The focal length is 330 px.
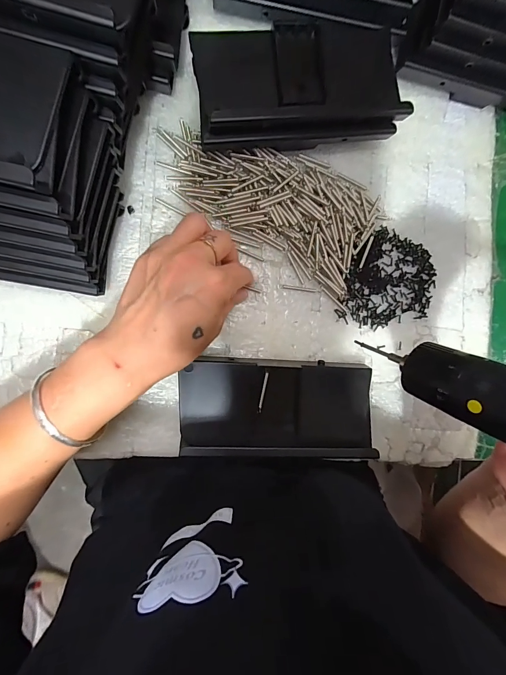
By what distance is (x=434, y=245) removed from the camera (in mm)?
318

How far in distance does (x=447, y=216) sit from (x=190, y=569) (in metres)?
0.357

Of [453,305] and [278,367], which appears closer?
[278,367]

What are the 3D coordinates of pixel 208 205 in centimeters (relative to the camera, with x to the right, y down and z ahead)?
(-3.9, -11.5, 29.0)

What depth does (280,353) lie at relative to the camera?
30.3cm

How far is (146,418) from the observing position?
285 millimetres

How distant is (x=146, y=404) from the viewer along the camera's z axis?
0.936 ft

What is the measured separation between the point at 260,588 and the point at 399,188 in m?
0.335

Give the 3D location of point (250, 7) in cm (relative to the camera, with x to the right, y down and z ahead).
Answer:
(-0.2, -28.4, 28.6)

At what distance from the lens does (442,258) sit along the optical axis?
31.9 centimetres

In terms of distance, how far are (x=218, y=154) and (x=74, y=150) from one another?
13.4cm

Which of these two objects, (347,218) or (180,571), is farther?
(347,218)

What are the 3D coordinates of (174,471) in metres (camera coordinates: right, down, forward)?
(-0.084, 0.143, 0.355)

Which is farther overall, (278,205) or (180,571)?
(278,205)

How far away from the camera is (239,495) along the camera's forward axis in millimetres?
253

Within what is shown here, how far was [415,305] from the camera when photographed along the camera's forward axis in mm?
318

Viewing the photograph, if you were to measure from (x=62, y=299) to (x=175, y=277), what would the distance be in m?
0.126

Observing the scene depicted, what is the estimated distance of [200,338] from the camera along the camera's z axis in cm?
22.3

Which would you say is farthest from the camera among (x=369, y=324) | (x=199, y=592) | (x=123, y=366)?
(x=369, y=324)

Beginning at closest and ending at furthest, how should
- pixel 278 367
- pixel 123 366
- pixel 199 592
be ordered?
pixel 199 592, pixel 123 366, pixel 278 367

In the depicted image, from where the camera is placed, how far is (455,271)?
12.67 inches

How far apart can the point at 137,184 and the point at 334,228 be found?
17.7 cm

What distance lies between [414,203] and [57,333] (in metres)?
0.344
